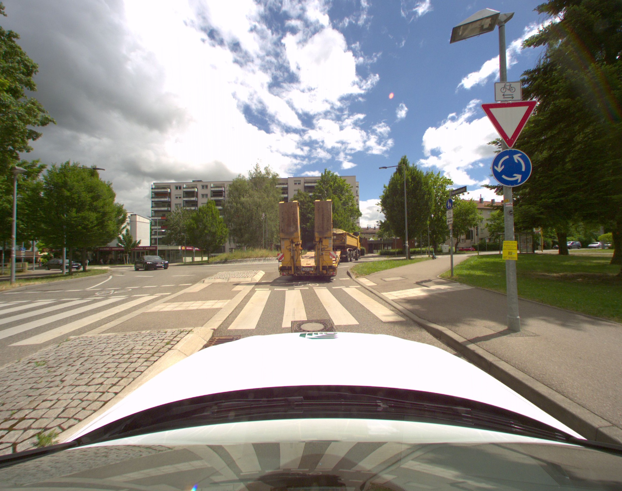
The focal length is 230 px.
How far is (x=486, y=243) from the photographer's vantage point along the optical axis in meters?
59.5

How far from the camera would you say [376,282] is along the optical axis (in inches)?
363

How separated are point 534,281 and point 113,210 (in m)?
23.4

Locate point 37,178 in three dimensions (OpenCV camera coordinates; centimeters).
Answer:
(-1613, -378, 1350)

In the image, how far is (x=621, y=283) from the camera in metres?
7.26

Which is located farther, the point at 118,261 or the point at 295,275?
the point at 118,261

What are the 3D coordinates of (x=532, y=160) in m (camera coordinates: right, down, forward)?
(3.36, -1.27, 3.61)

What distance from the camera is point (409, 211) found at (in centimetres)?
2265

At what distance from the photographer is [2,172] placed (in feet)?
36.9

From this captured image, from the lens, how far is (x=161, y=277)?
13.4m

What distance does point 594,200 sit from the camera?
8.07 meters

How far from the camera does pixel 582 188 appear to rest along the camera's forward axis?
785 cm

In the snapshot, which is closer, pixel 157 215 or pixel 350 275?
pixel 350 275

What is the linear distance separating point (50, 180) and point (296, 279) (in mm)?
15767

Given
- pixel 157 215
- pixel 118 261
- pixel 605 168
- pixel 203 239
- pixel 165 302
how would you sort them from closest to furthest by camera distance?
pixel 165 302 → pixel 605 168 → pixel 203 239 → pixel 118 261 → pixel 157 215

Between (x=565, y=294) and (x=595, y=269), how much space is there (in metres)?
9.81

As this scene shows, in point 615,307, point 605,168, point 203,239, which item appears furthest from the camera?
point 203,239

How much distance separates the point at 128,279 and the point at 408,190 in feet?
71.3

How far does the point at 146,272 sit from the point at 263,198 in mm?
31110

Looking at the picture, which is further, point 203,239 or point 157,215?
point 157,215

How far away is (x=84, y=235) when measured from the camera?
14.6 meters

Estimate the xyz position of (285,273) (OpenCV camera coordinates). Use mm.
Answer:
(-1326, 1294, 10214)

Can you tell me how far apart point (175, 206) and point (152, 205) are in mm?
7018
